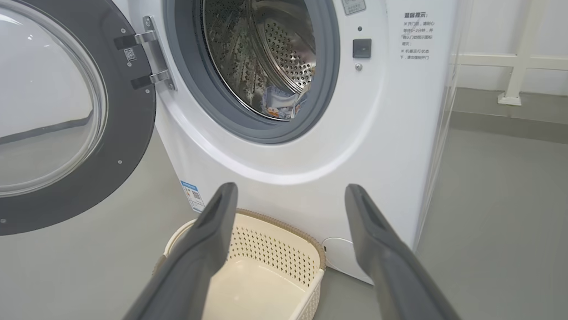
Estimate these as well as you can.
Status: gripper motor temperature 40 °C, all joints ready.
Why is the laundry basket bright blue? The basket isn't blue; it is cream-coloured.
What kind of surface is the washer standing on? It is standing on a smooth grey floor.
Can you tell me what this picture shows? A white front-loading washing machine stands with its round door open and a cream plastic basket in front of it, seen between two dark gripper fingers.
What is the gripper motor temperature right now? The gripper motor temperature is 40 °C.
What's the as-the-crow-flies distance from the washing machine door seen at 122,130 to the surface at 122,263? Somewhere around 368 mm.
